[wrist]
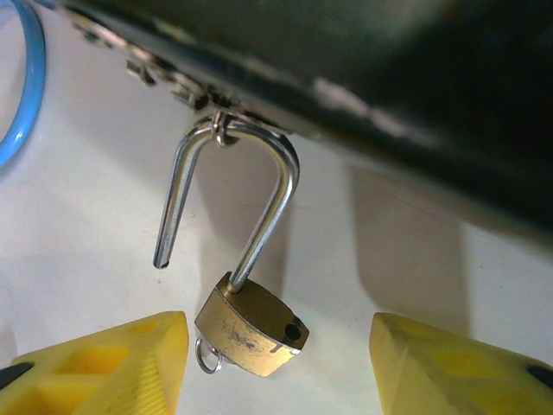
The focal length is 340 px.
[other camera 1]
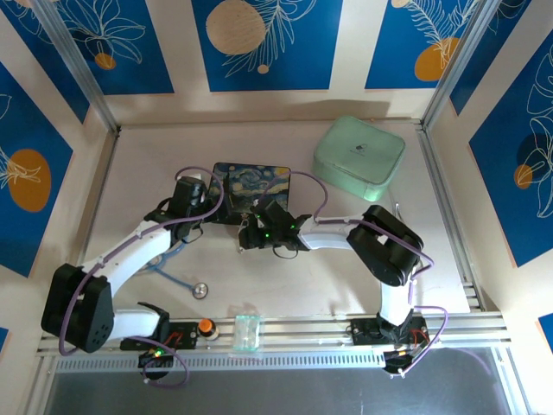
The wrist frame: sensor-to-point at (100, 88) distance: 6.7 inches
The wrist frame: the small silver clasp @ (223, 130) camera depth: 2.4 inches
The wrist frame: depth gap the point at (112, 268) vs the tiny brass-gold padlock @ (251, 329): 2.6 inches
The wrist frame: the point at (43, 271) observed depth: 7.3 inches
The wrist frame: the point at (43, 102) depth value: 7.7 inches
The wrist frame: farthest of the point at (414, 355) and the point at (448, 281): the point at (448, 281)
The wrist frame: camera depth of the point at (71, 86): 7.2 inches
